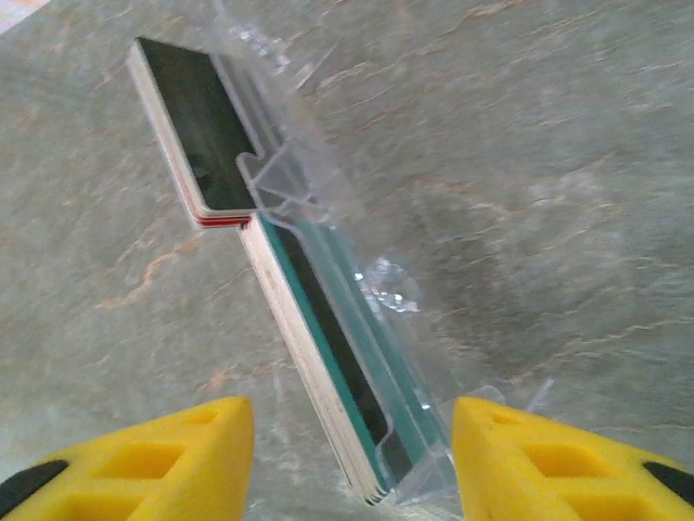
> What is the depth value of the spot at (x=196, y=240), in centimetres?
31 centimetres
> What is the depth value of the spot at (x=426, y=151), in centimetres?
20 centimetres
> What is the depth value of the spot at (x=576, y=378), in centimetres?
17 centimetres
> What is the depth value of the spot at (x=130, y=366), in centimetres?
37 centimetres
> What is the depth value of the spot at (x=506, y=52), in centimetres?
18 centimetres
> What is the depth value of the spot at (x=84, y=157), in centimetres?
41 centimetres
